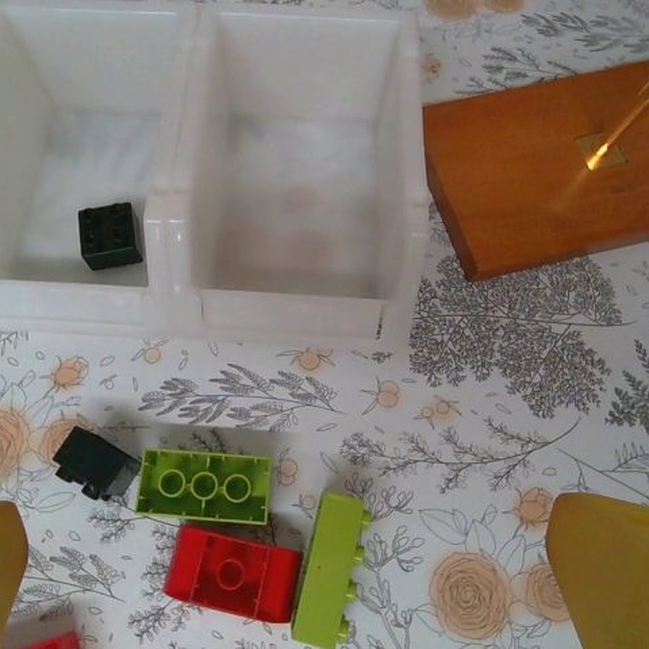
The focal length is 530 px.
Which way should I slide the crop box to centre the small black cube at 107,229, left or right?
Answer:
Left
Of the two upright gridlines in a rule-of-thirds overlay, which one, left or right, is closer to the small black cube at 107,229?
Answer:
Left
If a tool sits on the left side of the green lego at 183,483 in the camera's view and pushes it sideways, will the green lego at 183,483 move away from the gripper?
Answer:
No
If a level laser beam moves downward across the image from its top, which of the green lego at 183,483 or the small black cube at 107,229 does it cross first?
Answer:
The small black cube
